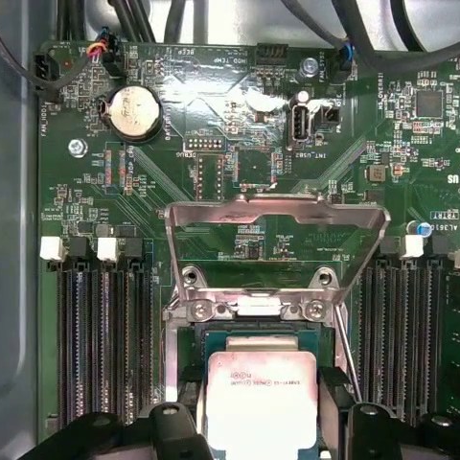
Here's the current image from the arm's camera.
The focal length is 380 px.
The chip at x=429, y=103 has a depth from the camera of 16.1 cm.
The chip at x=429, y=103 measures 1.1 cm across.
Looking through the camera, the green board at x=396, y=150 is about 16.1 cm away.
